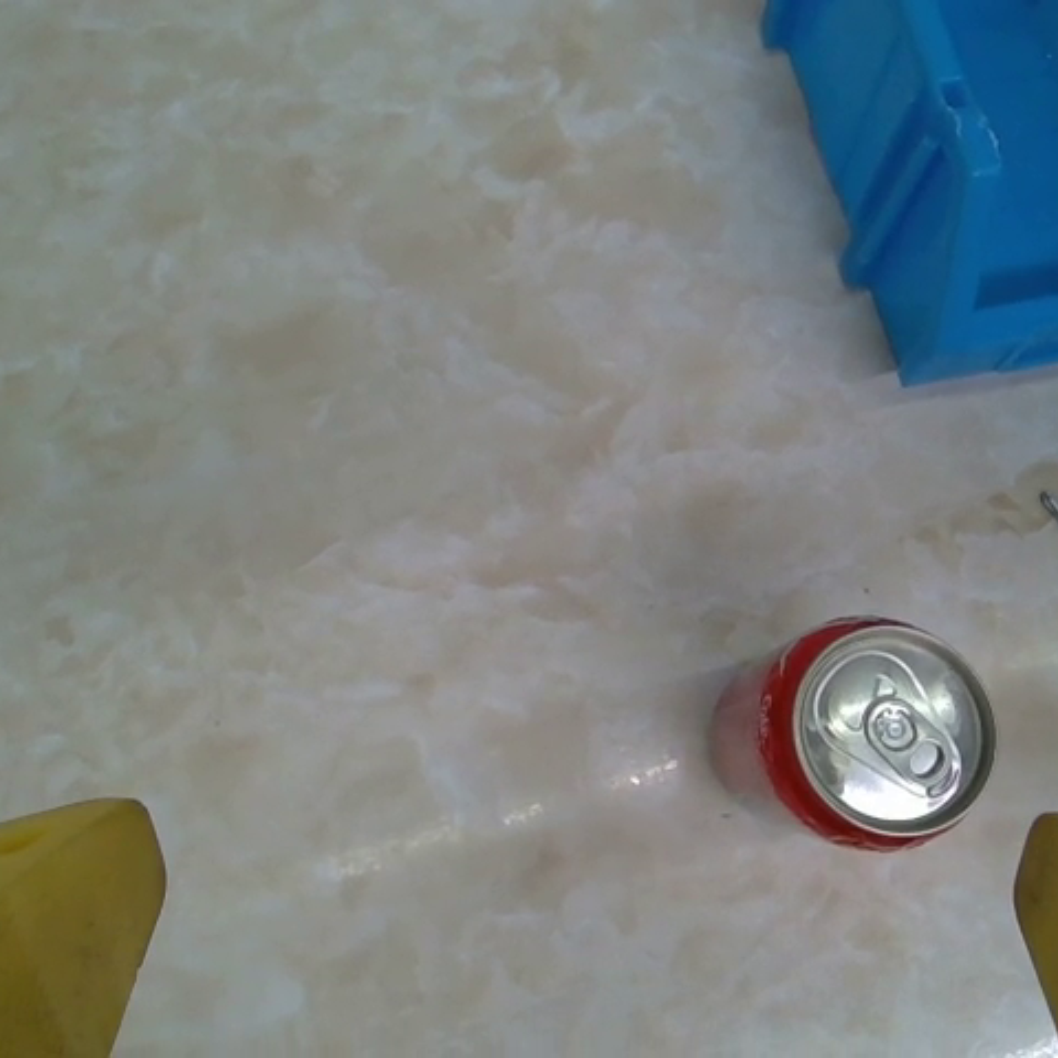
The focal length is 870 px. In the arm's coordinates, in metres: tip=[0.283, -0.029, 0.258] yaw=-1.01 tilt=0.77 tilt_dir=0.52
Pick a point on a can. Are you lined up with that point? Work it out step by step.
Can: at (884, 732)
Going straight down, the gripper lands at: (564, 825)
Gap right in the picture: about 0.082 m
Gap up in the picture: about 0.024 m
Picture right, in the arm's axes = (cos(yaw), sin(yaw)) = (cos(-1.01), sin(-1.01)) = (0.532, -0.847)
Picture up, in the arm's axes = (-sin(yaw), cos(yaw)) = (0.847, 0.532)
Move = gap right * picture right + gap up * picture up = 0.082 * (0.532, -0.847) + 0.024 * (0.847, 0.532) = (0.064, -0.057) m
Target = tip + move = (0.283, -0.029) + (0.064, -0.057) = (0.347, -0.086) m
Length of the move = sqrt(0.064^2 + (-0.057)^2) = 0.086 m
Lined up (within 0.02 m)? 0.086 >= 0.02, so no
